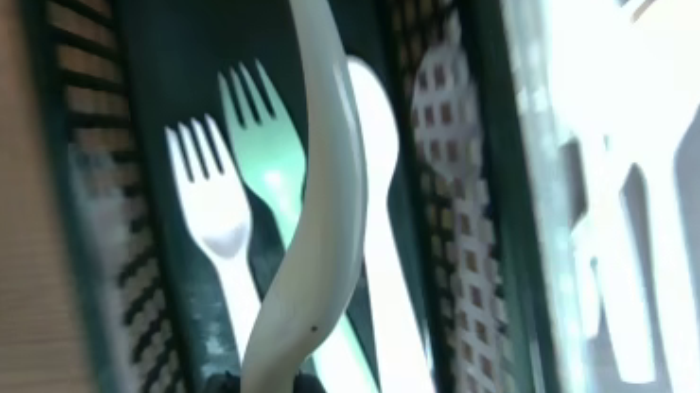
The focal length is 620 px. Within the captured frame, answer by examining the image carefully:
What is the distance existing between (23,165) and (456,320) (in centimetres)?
17.8

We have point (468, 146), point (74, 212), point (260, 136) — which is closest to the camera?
point (74, 212)

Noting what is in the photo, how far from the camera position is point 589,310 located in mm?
265

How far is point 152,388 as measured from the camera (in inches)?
7.48

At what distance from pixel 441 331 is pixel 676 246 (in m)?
0.103

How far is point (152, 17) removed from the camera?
22.7 cm

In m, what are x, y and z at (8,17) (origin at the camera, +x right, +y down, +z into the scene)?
(-0.135, -0.071, 0.224)

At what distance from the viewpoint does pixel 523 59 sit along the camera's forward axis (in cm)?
16.9

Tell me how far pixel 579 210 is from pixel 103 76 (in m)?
0.188

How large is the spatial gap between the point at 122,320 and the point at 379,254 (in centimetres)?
10.8

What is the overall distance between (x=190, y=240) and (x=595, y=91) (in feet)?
0.548

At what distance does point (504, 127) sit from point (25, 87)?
0.180 metres

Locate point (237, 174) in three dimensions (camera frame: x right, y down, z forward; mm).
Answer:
(-44, -9, 237)

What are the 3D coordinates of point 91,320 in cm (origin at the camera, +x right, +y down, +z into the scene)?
(-7.1, 3.4, 16.1)

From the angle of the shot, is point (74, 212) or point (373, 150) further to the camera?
point (373, 150)

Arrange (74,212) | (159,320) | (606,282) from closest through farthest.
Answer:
(74,212) < (159,320) < (606,282)

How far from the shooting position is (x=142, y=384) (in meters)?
0.182

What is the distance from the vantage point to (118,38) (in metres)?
0.220

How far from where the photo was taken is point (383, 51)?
24.0cm

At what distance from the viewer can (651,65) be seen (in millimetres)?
249

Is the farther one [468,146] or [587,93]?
[587,93]

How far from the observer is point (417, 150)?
0.760ft

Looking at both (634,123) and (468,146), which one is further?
(634,123)
